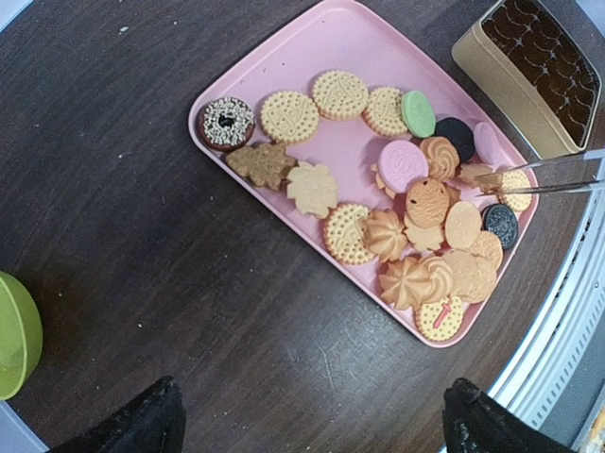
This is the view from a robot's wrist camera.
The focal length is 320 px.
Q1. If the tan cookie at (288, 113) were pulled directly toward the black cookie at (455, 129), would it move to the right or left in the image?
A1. right

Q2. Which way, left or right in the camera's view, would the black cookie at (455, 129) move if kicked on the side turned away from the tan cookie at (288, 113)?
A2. left

